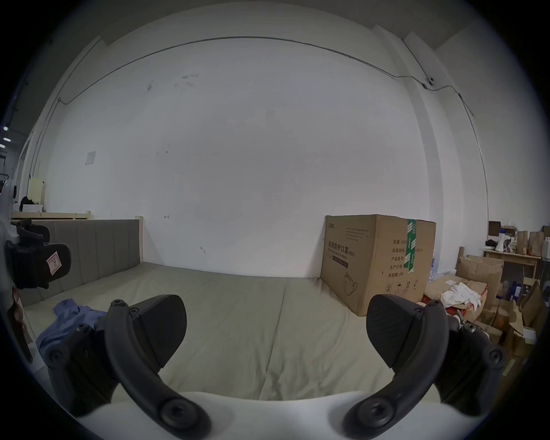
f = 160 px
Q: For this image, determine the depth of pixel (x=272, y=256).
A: about 118.7 cm
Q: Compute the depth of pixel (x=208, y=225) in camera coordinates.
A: about 114.2 cm
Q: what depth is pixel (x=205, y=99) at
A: about 112.5 cm
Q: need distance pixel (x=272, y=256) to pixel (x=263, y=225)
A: about 23.9 cm
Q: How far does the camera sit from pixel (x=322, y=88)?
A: about 121.0 cm
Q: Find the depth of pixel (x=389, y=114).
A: about 126.2 cm
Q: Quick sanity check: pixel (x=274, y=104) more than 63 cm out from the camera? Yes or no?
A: yes
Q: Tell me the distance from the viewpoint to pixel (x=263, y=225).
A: about 118.0 cm
